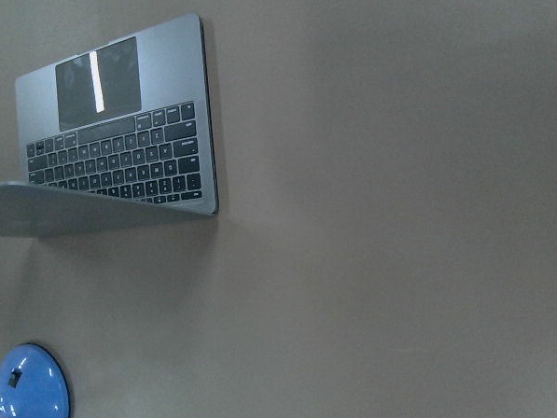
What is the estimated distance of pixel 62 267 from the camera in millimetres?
553

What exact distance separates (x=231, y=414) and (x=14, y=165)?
17.39 inches

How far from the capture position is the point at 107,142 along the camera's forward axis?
501mm

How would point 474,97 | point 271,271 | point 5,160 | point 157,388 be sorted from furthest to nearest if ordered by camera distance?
point 5,160 → point 157,388 → point 271,271 → point 474,97

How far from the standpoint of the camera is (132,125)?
19.02 inches

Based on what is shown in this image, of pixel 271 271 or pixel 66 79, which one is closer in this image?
pixel 271 271

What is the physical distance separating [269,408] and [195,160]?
25.8 centimetres

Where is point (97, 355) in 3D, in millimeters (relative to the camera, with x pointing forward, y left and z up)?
(526, 220, -178)

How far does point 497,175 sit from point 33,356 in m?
0.58

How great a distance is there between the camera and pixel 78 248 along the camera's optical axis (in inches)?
21.20

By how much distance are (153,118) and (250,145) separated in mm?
121

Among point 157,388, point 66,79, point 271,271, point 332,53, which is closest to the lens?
point 332,53

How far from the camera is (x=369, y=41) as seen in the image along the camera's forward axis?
37.4 centimetres

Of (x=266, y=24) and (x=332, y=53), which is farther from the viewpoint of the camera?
(x=266, y=24)

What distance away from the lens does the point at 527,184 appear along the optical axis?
12.66 inches

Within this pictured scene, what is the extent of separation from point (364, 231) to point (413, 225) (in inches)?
1.67

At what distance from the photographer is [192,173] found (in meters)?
0.45

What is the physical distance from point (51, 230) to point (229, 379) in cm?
26.6

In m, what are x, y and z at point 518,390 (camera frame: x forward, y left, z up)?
(0.324, -0.182, -0.138)

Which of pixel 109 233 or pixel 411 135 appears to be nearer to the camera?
pixel 411 135

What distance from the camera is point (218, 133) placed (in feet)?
1.46

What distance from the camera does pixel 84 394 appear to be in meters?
0.54

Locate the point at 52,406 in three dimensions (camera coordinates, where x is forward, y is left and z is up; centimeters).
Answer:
(54.4, 28.5, -24.9)
